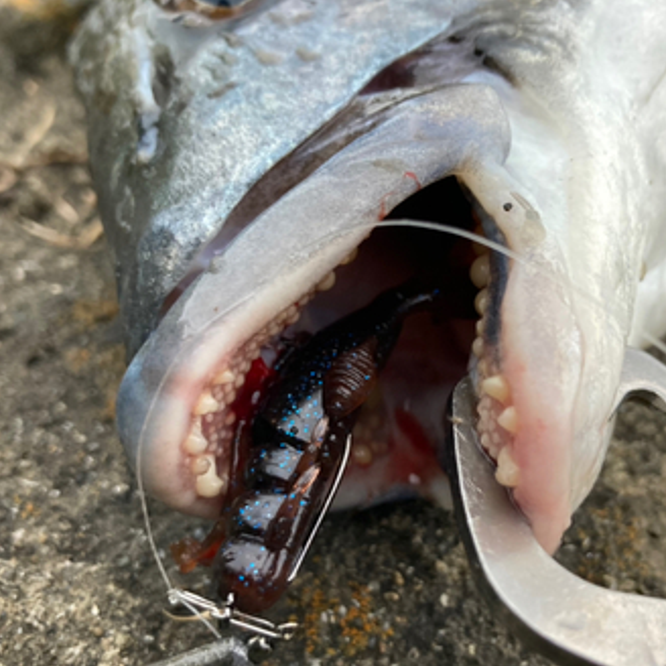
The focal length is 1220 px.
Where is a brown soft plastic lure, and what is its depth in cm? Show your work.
Pixel: (303, 447)
Edge pixels: (226, 602), (384, 293)
Size in pixels = √((384 - 226)² + (602 - 293)²) = 347 px
Actual size ≈ 5.0 cm
Distance = focal length · actual size / size in pixels = 1220 · 5.0 / 347 = 17.6 cm
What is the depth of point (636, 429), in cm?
24.2
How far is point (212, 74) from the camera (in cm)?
18.4
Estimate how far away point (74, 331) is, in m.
0.25
